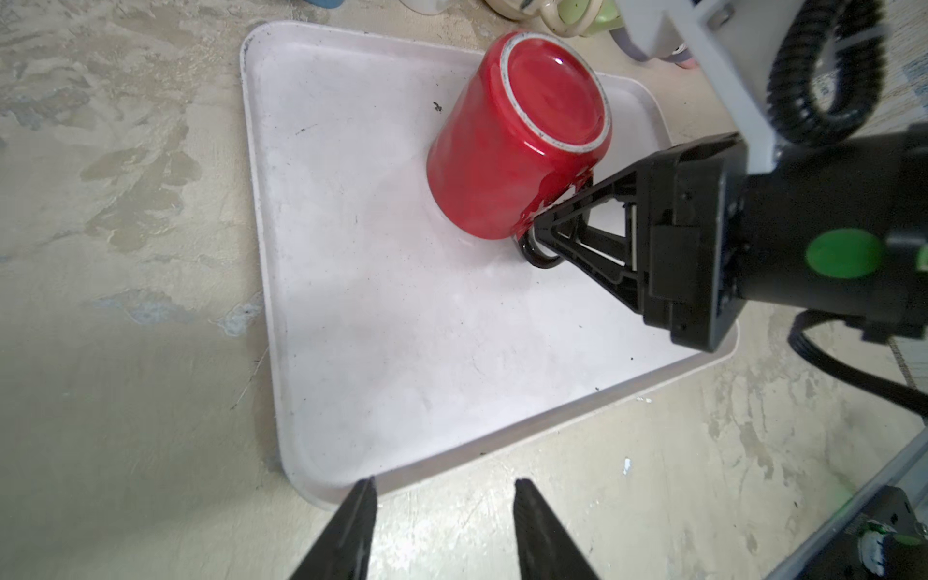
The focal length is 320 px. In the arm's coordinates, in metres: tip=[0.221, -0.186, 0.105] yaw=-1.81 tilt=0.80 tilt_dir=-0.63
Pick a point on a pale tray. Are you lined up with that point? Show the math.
Pale tray: at (401, 326)
Where the gripper would land if it went straight down: (389, 422)
Offset right in the picture ≈ 0.005 m
Offset up in the picture ≈ 0.048 m
Picture right, in the arm's axes = (cos(yaw), sin(yaw)) = (cos(-1.81), sin(-1.81)) = (-0.237, -0.972)
Picture up, in the arm's axes = (-sin(yaw), cos(yaw)) = (0.972, -0.237)
Move = offset right * picture right + offset up * picture up = 0.005 * (-0.237, -0.972) + 0.048 * (0.972, -0.237) = (0.045, -0.016) m
Goal = tip + move = (0.221, -0.186) + (0.045, -0.016) = (0.266, -0.202) m
Length of the move = sqrt(0.045^2 + (-0.016)^2) = 0.048 m
Lined up (within 0.02 m)? 0.048 >= 0.02, so no
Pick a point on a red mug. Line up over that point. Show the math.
Red mug: at (501, 166)
Where the gripper would land if it went straight down: (389, 422)
Offset right in the picture ≈ 0.040 m
Offset up in the picture ≈ 0.119 m
Picture right, in the arm's axes = (cos(yaw), sin(yaw)) = (cos(-1.81), sin(-1.81)) = (-0.237, -0.972)
Picture up, in the arm's axes = (-sin(yaw), cos(yaw)) = (0.972, -0.237)
Move = offset right * picture right + offset up * picture up = 0.040 * (-0.237, -0.972) + 0.119 * (0.972, -0.237) = (0.106, -0.067) m
Goal = tip + move = (0.221, -0.186) + (0.106, -0.067) = (0.327, -0.253) m
Length of the move = sqrt(0.106^2 + (-0.067)^2) = 0.125 m
Lined up before the move (within 0.02 m)? 0.125 >= 0.02, so no
